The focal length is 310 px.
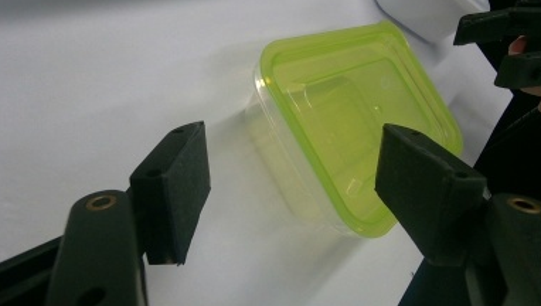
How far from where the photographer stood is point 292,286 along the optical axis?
0.168 m

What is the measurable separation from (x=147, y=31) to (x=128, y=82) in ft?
0.125

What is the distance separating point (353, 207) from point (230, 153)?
7.4cm

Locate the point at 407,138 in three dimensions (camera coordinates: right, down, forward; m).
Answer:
(0.043, -0.005, 0.096)

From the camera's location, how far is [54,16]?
154 mm

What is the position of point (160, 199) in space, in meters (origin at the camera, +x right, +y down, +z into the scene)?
(-0.027, 0.011, 0.075)

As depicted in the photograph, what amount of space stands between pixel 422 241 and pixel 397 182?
0.067 feet

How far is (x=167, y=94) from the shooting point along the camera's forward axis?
0.171 m

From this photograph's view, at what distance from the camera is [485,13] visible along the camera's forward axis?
25.2 centimetres

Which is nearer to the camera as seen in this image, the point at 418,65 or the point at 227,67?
the point at 227,67

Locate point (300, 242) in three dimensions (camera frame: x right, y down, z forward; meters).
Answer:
(0.018, 0.053, 0.181)

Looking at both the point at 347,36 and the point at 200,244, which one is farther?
the point at 347,36

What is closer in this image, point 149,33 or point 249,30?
point 149,33

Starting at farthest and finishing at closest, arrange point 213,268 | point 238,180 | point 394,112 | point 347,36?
point 394,112, point 347,36, point 238,180, point 213,268

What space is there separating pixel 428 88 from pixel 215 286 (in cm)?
20.0

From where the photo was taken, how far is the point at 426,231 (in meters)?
0.083

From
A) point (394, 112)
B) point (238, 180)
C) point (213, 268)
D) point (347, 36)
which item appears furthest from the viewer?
point (394, 112)

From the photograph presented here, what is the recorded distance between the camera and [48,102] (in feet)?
0.453

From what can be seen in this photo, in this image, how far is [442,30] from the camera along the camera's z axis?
35.2 centimetres

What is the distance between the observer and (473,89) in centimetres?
40.3

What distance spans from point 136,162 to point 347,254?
137mm

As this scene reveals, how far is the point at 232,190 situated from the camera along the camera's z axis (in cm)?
17.0

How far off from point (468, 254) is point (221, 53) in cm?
17.5
